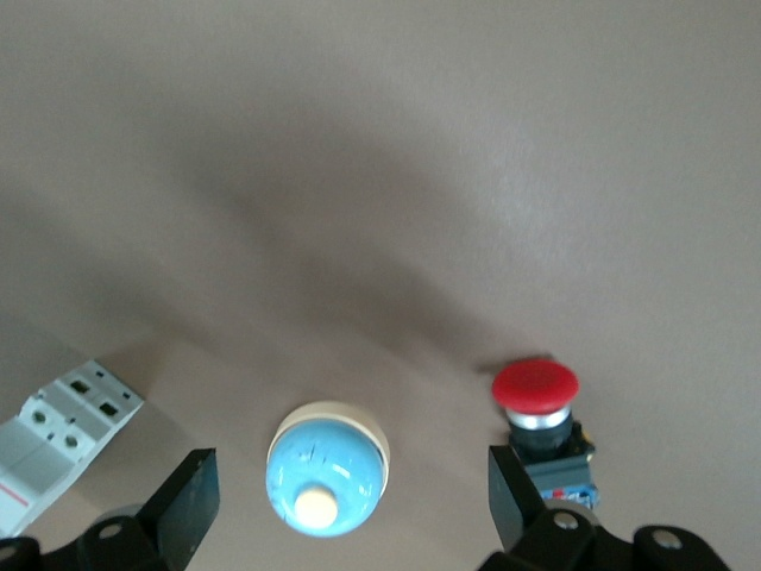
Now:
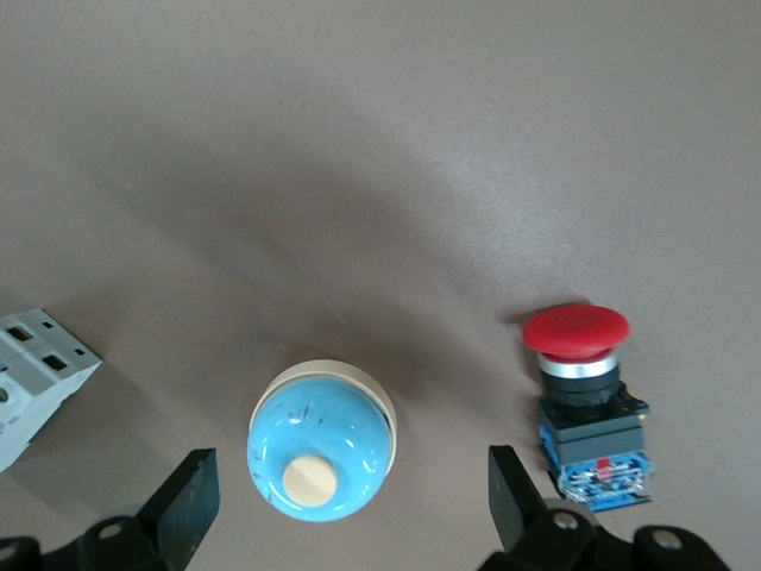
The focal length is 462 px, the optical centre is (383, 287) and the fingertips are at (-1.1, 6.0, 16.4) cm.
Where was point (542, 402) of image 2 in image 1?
[511, 440]
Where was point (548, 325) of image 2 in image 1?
[513, 381]
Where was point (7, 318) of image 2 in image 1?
[70, 373]
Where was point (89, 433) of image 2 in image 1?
[136, 458]
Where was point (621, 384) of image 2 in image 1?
[576, 426]
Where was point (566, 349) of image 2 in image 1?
[527, 403]
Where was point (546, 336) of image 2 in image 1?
[510, 392]
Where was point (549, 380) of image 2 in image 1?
[514, 427]
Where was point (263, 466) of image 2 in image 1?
[279, 494]
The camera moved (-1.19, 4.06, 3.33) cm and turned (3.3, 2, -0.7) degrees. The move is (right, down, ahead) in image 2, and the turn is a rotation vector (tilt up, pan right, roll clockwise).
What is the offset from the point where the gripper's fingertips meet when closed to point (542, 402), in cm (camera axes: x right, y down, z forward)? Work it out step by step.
Same point in image 1: (511, 440)
Lens distortion: small
Corrected for the turn = (511, 440) rotated by (-3.3, -2, 0.7) degrees = (494, 470)
Disparity in y = 470 − 402 = 68 px
Pixels from centre = 470 − 287 = 183 px
Depth = (focal length × move down − pixels from centre × move ahead) ÷ disparity = (462 × 4.06 − 183 × 3.33) ÷ 68 = (1875.72 − 609.39) ÷ 68 = 1266.33 ÷ 68 = 18.6 cm
Right of the camera = (x − centre x) × depth ÷ focal length = (542 − 383) × 18.6 ÷ 462 = 6.4 cm
Down from the camera = (y − centre y) × depth ÷ focal length = (402 − 287) × 18.6 ÷ 462 = 4.6 cm
From the fingertips = (right, down, depth) − fingertips = (6.4, 4.6, 18.6) − (-1.1, 6.0, 16.4) = (7.5, -1.4, 2.2) cm
Between the fingers? no
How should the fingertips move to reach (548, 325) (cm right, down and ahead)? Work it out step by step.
Same point in image 1: (513, 381)
Lens distortion: small
Corrected for the turn = (513, 381) rotated by (-3.3, -2, 0.7) degrees = (496, 410)
Disparity in y = 410 − 325 = 85 px
Pixels from centre = 410 − 287 = 123 px
Depth = (focal length × move down − pixels from centre × move ahead) ÷ disparity = (462 × 4.06 − 123 × 3.33) ÷ 85 = (1875.72 − 409.59) ÷ 85 = 1466.13 ÷ 85 = 17.2 cm
Right of the camera = (x − centre x) × depth ÷ focal length = (548 − 383) × 17.2 ÷ 462 = 6.1 cm
Down from the camera = (y − centre y) × depth ÷ focal length = (325 − 287) × 17.2 ÷ 462 = 1.4 cm
From the fingertips = (right, down, depth) − fingertips = (6.1, 1.4, 17.2) − (-1.1, 6.0, 16.4) = (7.2, -4.6, 0.8) cm
Between the fingers? no
